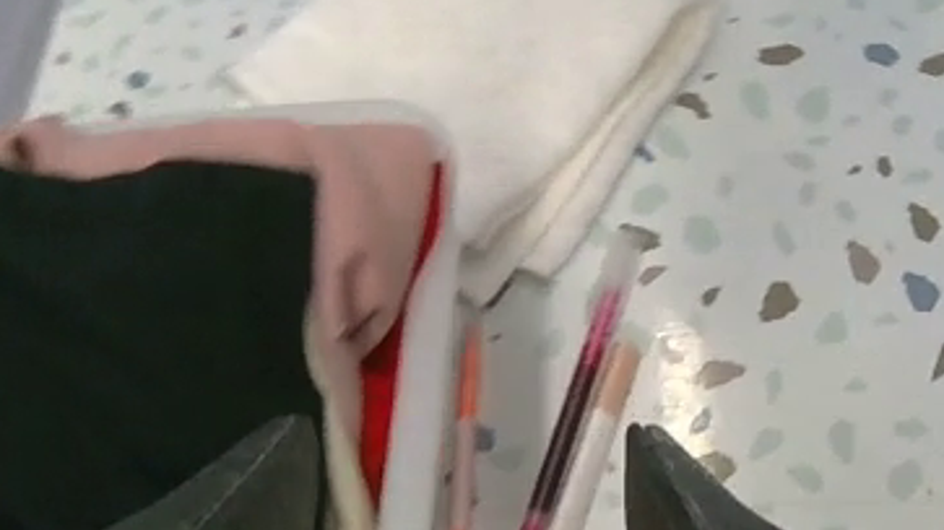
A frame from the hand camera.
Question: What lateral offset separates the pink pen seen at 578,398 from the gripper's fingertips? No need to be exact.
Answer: Probably 3 centimetres to the right.

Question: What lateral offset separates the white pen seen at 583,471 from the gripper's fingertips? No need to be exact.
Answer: Probably 3 centimetres to the right.

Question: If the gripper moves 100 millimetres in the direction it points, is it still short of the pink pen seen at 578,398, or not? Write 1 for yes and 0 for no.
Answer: 1

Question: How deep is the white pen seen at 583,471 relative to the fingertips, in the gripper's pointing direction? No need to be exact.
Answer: 14 centimetres along the approach axis.

